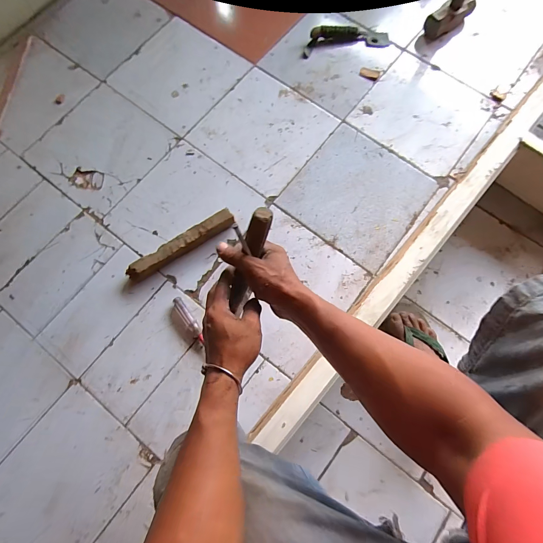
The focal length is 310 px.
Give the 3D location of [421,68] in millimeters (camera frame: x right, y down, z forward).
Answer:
(440, -596, 904)

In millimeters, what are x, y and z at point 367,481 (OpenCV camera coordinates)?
(200, 437, 641)

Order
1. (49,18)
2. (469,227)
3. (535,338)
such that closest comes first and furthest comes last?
(535,338) → (469,227) → (49,18)

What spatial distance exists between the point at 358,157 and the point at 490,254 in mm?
418

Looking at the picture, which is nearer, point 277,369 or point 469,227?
point 277,369

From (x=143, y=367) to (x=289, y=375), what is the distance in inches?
13.01

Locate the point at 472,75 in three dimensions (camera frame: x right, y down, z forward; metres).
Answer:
(0.582, -0.566, 0.890)

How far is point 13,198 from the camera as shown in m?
0.80

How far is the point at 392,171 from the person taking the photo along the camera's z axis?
82.2 cm

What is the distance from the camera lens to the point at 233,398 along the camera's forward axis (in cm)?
35.4

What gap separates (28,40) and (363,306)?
47.49 inches

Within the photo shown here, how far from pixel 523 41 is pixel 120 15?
1219 mm

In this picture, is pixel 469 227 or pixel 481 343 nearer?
pixel 481 343

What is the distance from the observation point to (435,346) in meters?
0.66

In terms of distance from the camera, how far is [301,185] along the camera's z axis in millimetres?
812

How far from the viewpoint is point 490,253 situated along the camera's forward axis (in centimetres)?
78.5

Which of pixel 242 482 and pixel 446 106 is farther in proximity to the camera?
pixel 446 106

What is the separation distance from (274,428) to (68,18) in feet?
4.15

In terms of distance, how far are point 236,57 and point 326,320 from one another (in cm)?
89.5

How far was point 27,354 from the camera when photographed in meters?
0.70

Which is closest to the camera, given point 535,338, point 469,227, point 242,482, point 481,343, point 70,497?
point 535,338

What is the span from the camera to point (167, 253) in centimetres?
72.6

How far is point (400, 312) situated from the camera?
690mm
